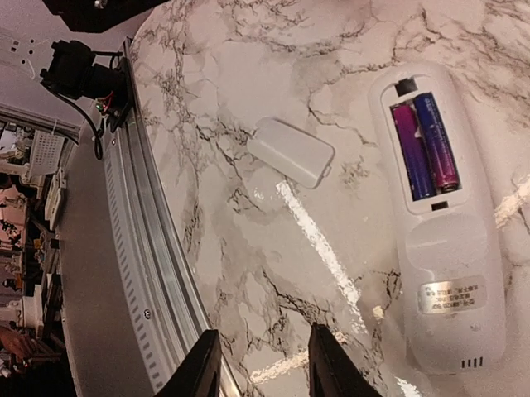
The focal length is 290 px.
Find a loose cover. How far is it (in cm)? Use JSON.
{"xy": [290, 151], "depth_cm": 17.0}
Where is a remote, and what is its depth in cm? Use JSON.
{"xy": [451, 248], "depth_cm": 8.9}
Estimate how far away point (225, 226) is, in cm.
20.3
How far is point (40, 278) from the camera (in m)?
2.269
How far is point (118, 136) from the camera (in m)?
0.394
